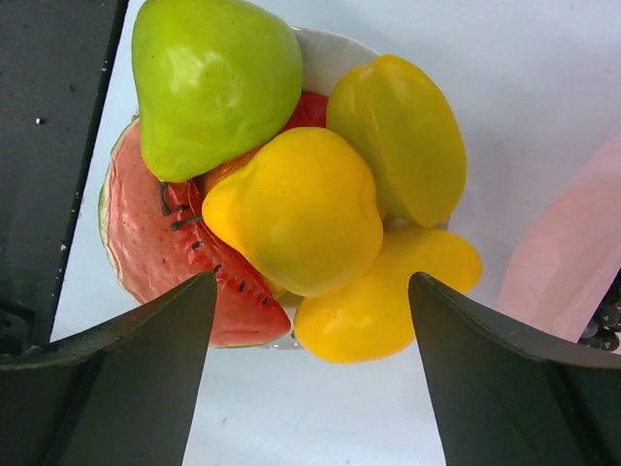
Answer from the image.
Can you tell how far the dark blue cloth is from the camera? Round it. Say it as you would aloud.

No dark blue cloth in this image

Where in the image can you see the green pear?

(x=213, y=83)

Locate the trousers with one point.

No trousers visible

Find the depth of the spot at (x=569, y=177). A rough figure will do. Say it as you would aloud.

Two hundred seventy-seven millimetres

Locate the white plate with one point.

(x=335, y=44)

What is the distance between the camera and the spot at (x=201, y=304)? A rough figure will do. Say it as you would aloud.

One hundred thirty millimetres

